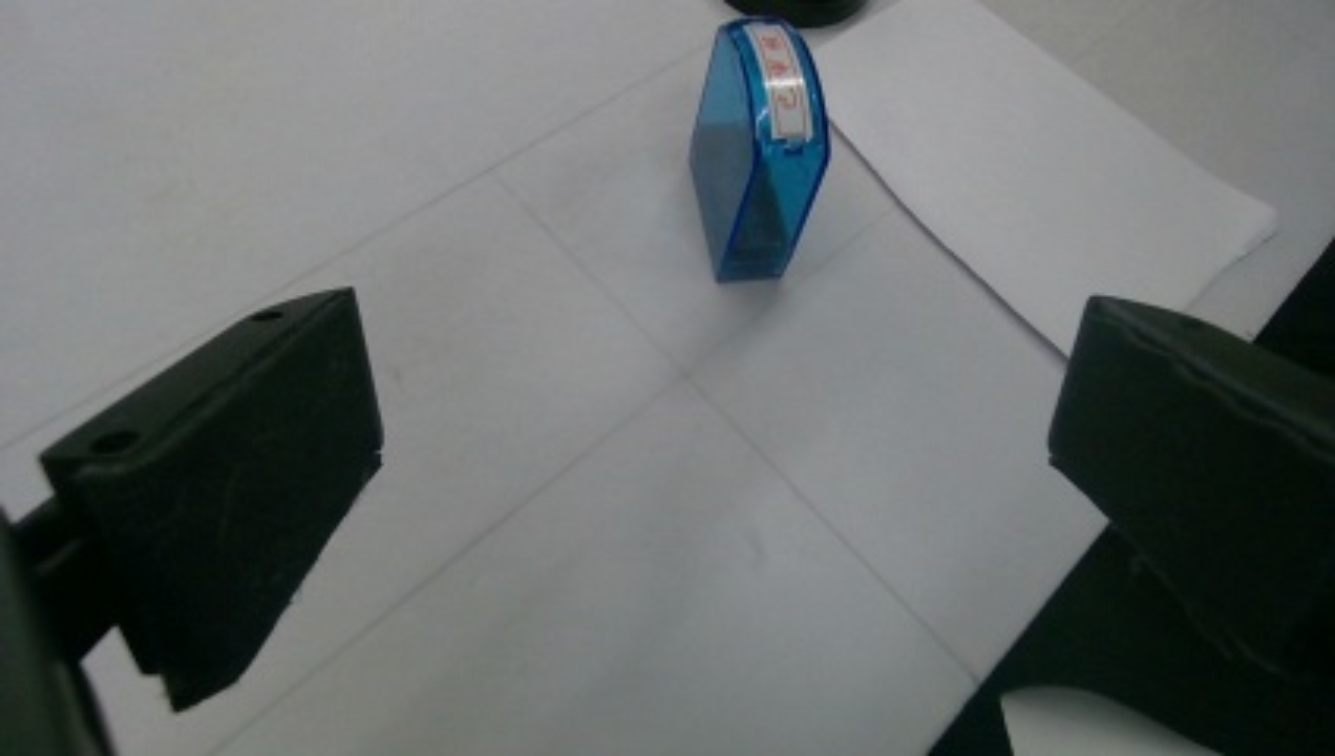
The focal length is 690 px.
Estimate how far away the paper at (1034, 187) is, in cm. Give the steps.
Real size ≈ 15.0 cm
Edges: (829, 44), (1190, 296)
Apparent size = √((1190 − 829)² + (296 − 44)²) = 440 px
Distance from the camera = focal length × real size ÷ apparent size = 690 × 15.0 ÷ 440 = 23.5 cm
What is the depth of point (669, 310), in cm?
19.8
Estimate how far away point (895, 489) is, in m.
0.182
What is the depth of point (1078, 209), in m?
0.230
